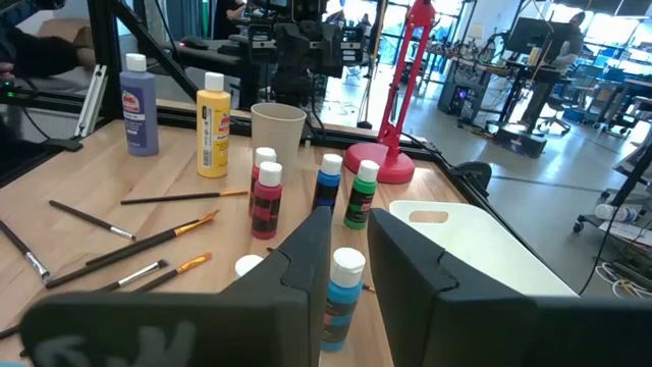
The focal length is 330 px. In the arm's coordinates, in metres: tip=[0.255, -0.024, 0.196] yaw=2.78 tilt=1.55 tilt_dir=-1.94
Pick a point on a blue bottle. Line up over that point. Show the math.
Blue bottle: at (342, 296)
Spot straight below the gripper: below the image
Error right in the image ≈ 0.026 m
Error up in the image ≈ 0.122 m
Image right, in the arm's axes = (cos(yaw), sin(yaw)) = (cos(2.78), sin(2.78)) = (-0.935, 0.354)
Image up, in the arm's axes = (-sin(yaw), cos(yaw)) = (-0.354, -0.935)
Move = error right × image right + error up × image up = 0.026 × (-0.935, 0.354) + 0.122 × (-0.354, -0.935) = (-0.067, -0.105) m
Goal = tip + move = (0.255, -0.024) + (-0.067, -0.105) = (0.188, -0.129) m
Length of the move = √((-0.067)² + (-0.105)²) = 0.125 m
Lined up before the move (within 0.02 m)? 0.125 ≥ 0.02, so no
